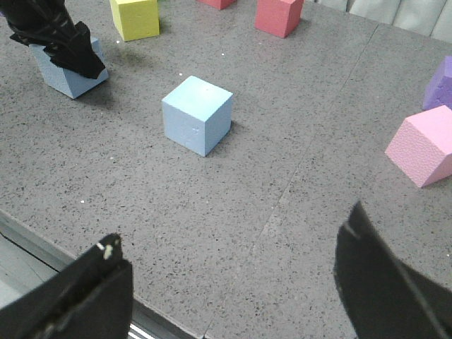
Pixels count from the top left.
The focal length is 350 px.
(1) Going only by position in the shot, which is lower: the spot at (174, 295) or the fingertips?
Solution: the spot at (174, 295)
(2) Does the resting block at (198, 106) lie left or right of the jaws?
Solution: left
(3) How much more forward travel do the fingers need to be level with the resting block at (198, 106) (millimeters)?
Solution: 284
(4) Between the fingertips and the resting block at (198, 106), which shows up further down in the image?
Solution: the fingertips
